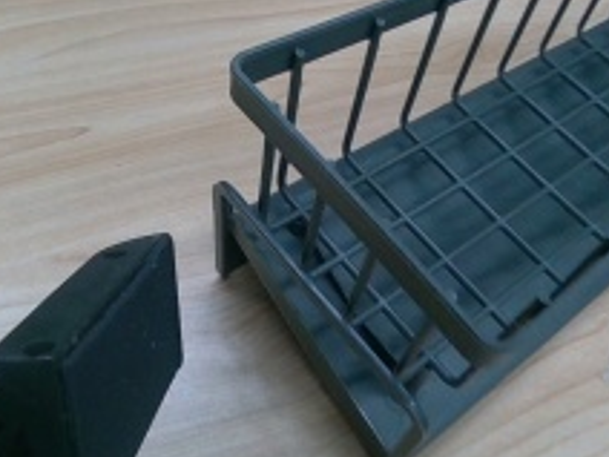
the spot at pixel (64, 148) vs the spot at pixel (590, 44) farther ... The spot at pixel (590, 44)
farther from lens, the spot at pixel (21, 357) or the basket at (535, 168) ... The basket at (535, 168)
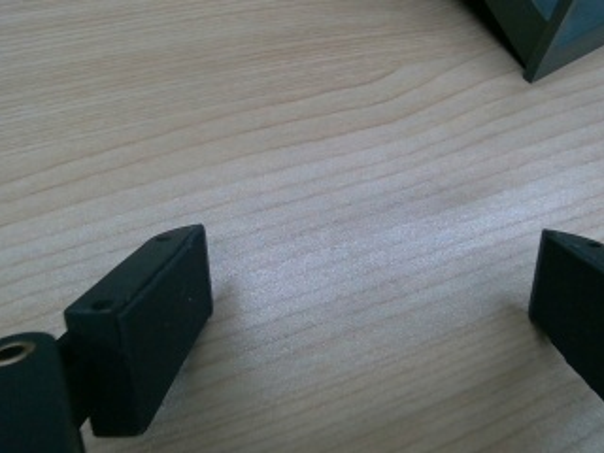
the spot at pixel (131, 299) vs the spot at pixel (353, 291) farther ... The spot at pixel (353, 291)
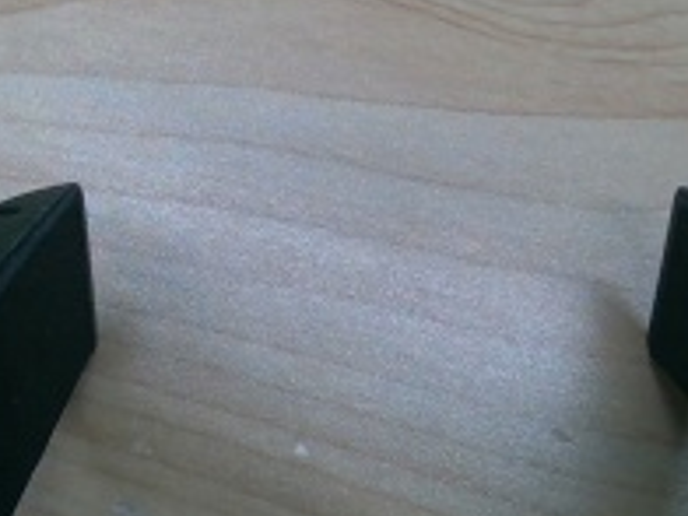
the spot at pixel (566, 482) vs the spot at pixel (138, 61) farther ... The spot at pixel (138, 61)
